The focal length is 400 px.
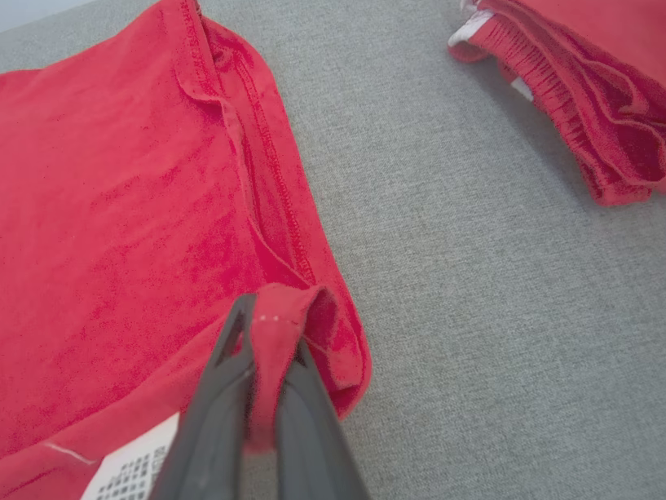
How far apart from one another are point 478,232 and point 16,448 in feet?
0.724

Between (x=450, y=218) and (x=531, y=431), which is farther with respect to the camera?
(x=450, y=218)

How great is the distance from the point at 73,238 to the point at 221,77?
12.3 cm

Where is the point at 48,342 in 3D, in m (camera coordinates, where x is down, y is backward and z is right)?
(0.041, -0.160, -0.128)

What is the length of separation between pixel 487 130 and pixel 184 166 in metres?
0.153

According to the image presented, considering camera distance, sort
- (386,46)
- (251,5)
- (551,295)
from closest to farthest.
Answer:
(551,295) → (386,46) → (251,5)

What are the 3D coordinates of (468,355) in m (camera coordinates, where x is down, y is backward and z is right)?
(0.042, -0.164, 0.053)

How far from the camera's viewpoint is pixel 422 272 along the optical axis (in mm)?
179

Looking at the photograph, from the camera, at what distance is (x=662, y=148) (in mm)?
161

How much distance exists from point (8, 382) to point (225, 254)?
113mm

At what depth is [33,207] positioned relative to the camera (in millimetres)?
190

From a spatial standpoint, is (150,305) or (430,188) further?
(430,188)

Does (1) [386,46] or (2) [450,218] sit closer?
(2) [450,218]

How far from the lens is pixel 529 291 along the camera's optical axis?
0.176 metres

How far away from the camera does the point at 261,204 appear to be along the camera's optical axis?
0.619 ft

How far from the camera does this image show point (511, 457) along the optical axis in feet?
0.489

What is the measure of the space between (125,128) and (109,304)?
107 millimetres

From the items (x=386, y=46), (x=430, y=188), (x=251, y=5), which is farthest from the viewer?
(x=251, y=5)

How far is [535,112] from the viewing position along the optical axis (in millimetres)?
223

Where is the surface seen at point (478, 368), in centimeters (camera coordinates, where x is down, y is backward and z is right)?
(4.7, -16.2, 5.7)

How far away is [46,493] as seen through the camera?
123 millimetres

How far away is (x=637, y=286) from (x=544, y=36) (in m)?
0.112

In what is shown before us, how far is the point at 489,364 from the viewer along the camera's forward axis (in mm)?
163
